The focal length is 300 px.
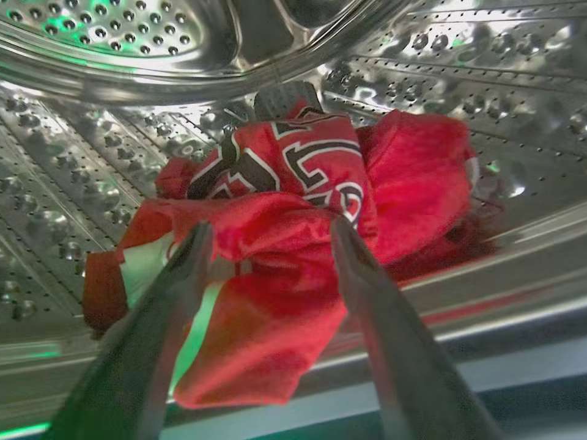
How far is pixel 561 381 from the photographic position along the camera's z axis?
105 millimetres

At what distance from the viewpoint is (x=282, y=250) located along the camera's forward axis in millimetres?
140

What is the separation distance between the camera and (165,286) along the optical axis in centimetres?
7.7

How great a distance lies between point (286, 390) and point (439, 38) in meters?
0.308

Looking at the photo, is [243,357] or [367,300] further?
[243,357]

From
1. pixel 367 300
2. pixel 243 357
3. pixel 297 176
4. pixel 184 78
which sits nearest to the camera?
pixel 367 300

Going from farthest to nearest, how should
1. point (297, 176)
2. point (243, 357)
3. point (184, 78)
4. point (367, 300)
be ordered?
point (184, 78) > point (297, 176) > point (243, 357) > point (367, 300)

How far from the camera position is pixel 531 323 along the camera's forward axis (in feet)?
0.376

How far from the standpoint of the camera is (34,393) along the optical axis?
0.340 ft

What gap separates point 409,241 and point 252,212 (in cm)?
8.7

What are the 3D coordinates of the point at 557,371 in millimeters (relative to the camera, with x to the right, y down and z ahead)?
(91, 52, 106)

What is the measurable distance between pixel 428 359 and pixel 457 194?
0.424 ft

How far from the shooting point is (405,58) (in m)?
0.286

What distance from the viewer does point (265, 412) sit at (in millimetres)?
126

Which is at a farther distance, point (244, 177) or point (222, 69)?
point (222, 69)

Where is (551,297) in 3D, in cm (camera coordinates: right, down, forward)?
(9.6, 2.9, 11.5)

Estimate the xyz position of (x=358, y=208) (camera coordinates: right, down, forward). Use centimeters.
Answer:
(3.3, -0.6, 15.5)

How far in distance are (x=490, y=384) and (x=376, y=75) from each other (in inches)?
10.80

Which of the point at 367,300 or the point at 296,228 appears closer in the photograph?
the point at 367,300

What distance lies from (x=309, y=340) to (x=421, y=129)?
0.132 metres

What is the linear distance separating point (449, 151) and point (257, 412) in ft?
0.536

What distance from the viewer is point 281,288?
0.135 m

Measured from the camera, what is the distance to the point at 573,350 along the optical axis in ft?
0.345
